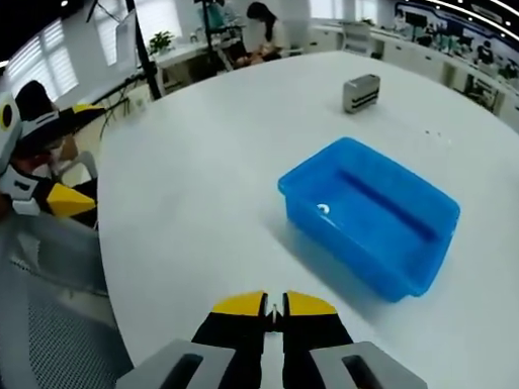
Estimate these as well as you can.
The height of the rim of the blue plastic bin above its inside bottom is 0.05 metres.
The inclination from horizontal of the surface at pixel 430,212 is 84 deg.
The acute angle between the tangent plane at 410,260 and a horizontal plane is 2 deg.
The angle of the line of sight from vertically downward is 43 deg.
